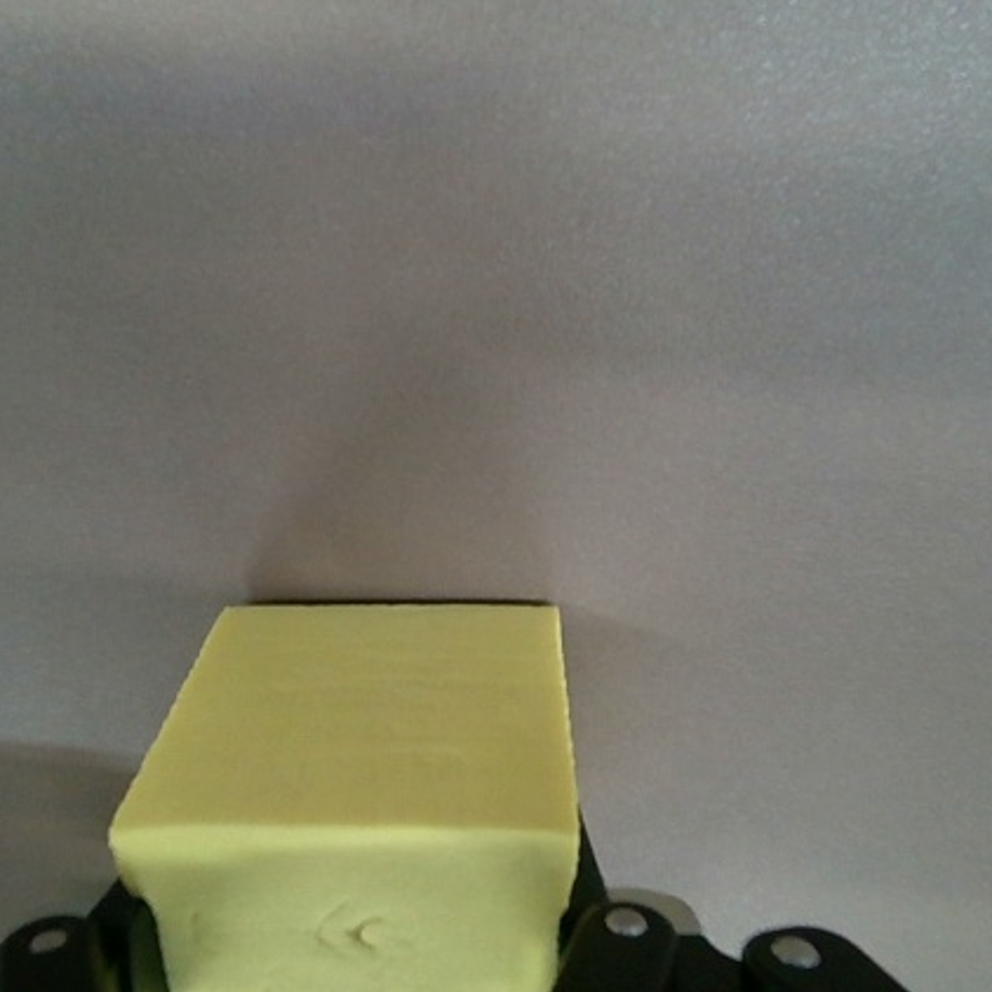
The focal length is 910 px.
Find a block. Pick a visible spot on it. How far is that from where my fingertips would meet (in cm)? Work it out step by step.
Where the fingertips would meet: at (373, 838), depth ≈ 16.4 cm
Block: at (346, 830), depth ≈ 11.7 cm
Ahead = object depth − fingertip depth = 11.7 − 16.4 = -4.7 cm
Right of the fingertips ≈ 0.0 cm
Down from the fingertips ≈ -1.8 cm
Distance = √(ahead² + right² + down²) = √((-4.7)² + 0.0² + (-1.8)²) = 5.0 cm
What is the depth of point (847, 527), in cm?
15.9
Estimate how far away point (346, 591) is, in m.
0.172
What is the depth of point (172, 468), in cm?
16.4
